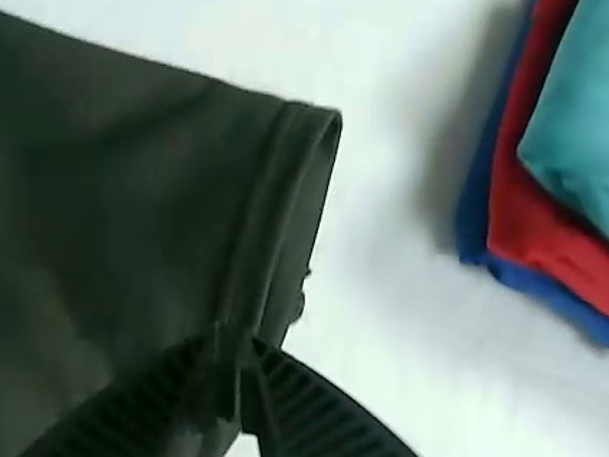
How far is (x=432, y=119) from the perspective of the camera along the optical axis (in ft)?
0.882

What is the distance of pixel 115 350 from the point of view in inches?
8.34

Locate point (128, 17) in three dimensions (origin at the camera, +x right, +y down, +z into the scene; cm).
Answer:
(-7.0, -8.3, 25.5)

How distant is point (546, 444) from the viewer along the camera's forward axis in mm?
248

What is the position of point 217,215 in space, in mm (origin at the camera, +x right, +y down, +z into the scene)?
(-31, -5, 233)

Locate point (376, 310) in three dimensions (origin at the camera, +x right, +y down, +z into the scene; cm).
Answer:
(2.7, 3.1, 24.8)

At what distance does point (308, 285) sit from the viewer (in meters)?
0.245

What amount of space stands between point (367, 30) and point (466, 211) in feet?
0.277

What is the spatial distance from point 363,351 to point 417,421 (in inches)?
1.25

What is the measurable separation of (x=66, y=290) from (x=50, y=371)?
0.029 meters

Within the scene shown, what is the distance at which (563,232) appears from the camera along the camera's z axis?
21.7 cm

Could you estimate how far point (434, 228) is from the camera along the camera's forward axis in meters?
0.259

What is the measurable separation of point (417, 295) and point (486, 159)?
0.058 metres

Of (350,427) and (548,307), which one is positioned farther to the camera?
(548,307)

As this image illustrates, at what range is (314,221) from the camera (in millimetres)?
248

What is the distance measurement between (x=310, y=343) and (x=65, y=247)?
96 millimetres

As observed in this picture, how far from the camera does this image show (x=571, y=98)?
21.1cm

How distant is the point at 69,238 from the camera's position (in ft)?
0.751

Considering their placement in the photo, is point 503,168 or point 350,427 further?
point 503,168

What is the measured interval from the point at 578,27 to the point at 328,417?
0.592 ft
